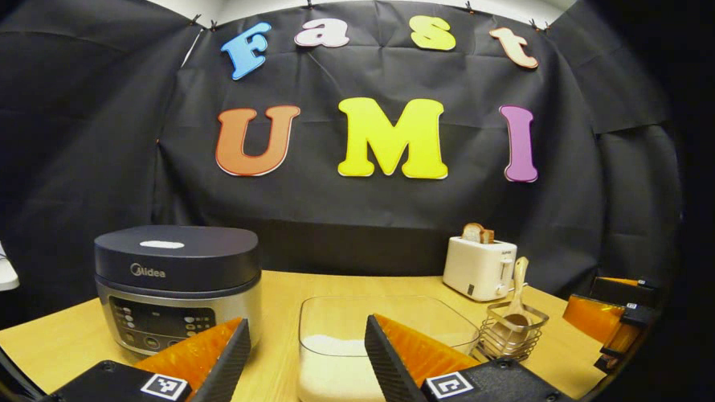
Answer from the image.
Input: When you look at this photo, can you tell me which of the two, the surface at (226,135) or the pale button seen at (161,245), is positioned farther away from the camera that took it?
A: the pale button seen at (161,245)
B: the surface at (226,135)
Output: B
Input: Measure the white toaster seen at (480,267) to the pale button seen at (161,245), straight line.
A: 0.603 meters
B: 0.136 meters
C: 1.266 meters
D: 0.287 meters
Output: A
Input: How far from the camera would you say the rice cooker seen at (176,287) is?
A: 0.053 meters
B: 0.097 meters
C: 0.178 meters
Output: C
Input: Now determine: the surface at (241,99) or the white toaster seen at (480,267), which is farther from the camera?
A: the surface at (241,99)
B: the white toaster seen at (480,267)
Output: A
